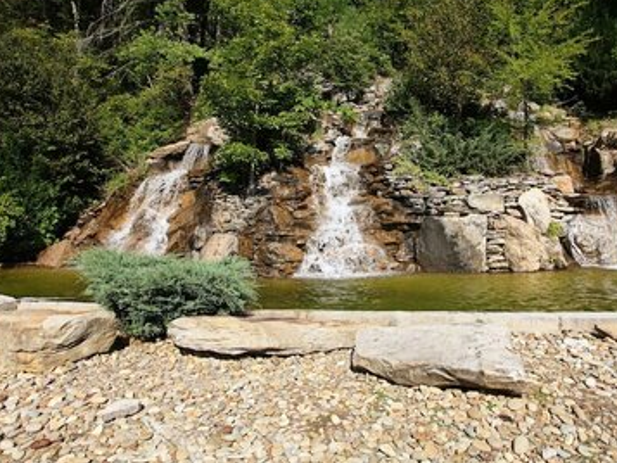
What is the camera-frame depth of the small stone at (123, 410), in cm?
364.1
